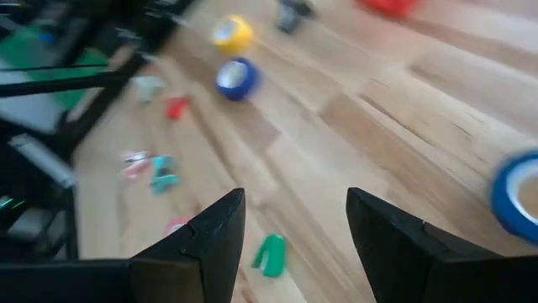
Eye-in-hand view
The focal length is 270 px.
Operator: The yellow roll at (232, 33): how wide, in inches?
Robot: Approximately 2.3 in
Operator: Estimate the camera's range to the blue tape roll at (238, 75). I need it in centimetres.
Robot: Approximately 38.5 cm
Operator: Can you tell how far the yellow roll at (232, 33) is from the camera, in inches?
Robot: Approximately 17.1 in
